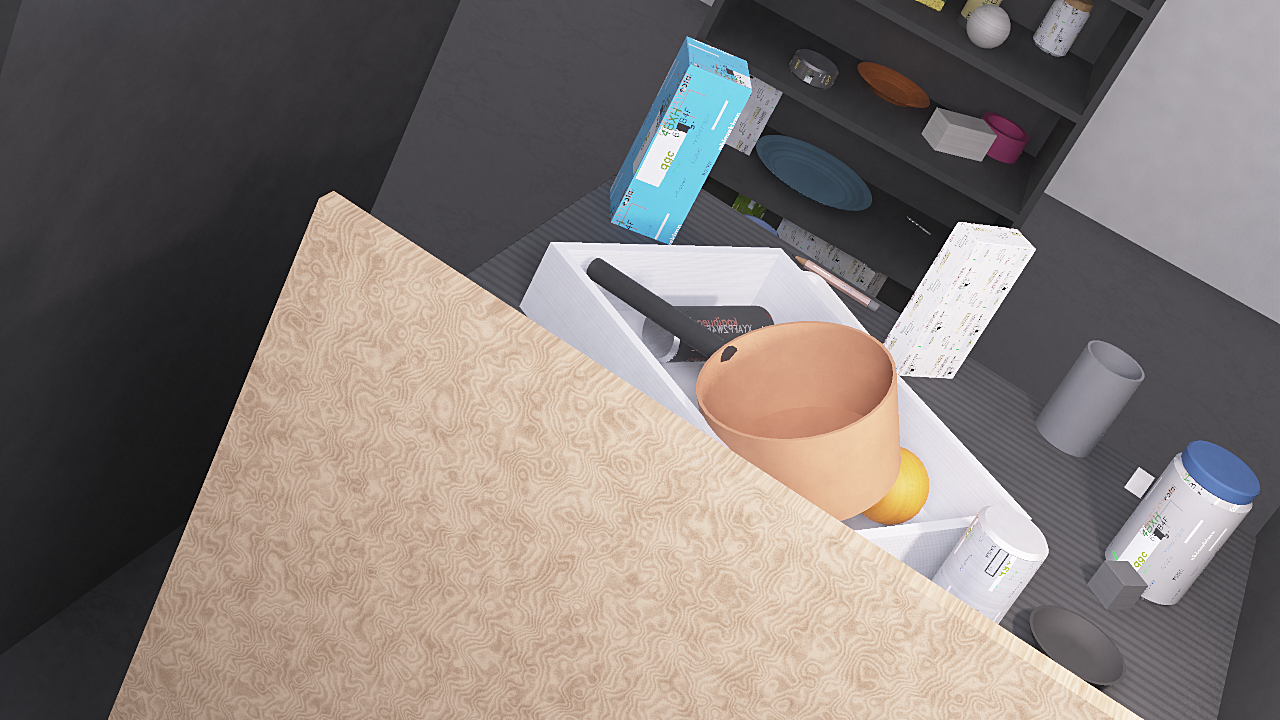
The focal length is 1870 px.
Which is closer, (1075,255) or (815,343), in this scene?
(815,343)

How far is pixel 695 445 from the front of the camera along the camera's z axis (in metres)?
1.28

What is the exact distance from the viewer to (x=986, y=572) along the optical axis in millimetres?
1536

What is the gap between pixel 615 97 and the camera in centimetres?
401.8

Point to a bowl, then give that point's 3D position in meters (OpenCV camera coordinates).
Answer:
(1077, 645), at (0.392, 0.256, 1.677)

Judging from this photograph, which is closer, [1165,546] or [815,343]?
[815,343]

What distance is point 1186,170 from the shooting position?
4570mm

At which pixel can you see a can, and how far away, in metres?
[993, 561], 1.530 metres

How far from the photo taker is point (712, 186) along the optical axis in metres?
3.74

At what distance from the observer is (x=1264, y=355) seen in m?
4.45

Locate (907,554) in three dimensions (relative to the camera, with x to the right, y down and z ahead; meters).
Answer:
(0.227, 0.165, 1.588)

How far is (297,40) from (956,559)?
81.3 centimetres

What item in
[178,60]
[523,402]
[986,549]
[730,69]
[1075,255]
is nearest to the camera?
[523,402]

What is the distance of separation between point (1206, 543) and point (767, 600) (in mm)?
638

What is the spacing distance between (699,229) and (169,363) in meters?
0.59

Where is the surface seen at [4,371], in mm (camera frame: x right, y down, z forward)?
(-571, 10, 1681)

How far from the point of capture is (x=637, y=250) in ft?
5.78

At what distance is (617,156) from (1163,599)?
216.3 cm

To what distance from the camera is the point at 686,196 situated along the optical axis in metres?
1.94
